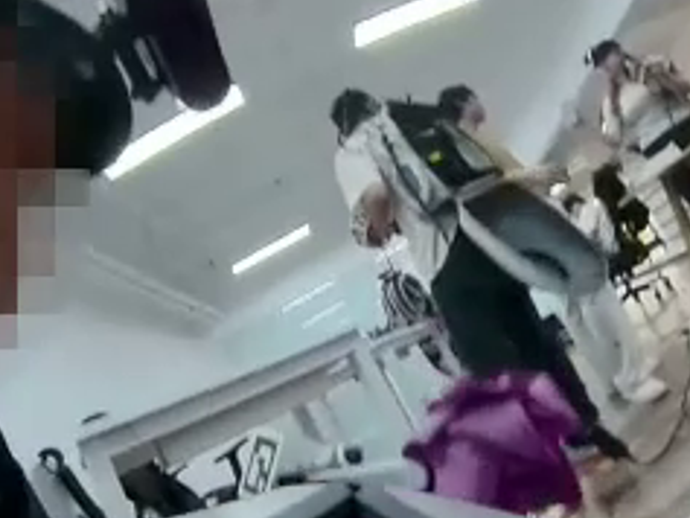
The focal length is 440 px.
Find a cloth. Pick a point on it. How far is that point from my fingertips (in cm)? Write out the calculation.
Where the fingertips would meet: at (332, 480), depth ≈ 10.7 cm
Cloth: at (502, 437), depth ≈ 24.6 cm
Ahead = object depth − fingertip depth = 24.6 − 10.7 = 13.9 cm
Right of the fingertips ≈ 9.1 cm
Down from the fingertips ≈ 4.5 cm
Distance = √(ahead² + right² + down²) = √(13.9² + 9.1² + 4.5²) = 17.2 cm
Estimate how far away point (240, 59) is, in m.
3.764
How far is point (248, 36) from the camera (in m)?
3.570
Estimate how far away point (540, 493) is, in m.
0.239
